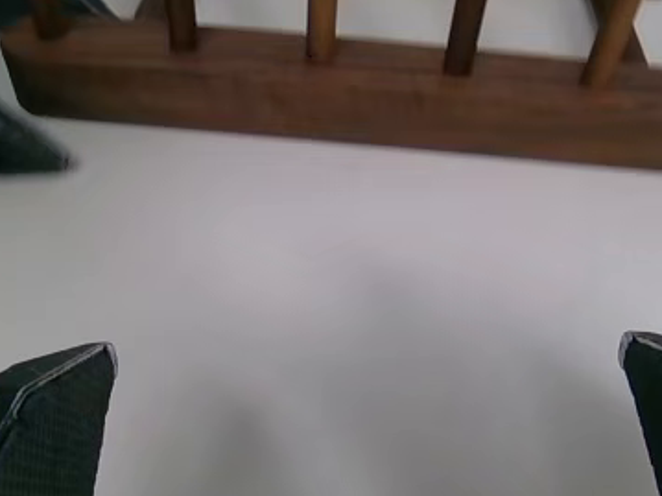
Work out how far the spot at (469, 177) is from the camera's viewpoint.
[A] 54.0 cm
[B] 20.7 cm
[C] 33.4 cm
[B] 20.7 cm
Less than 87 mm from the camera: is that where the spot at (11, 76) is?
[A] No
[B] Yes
[A] No
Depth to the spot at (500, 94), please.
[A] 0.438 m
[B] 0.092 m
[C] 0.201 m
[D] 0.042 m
[C] 0.201 m
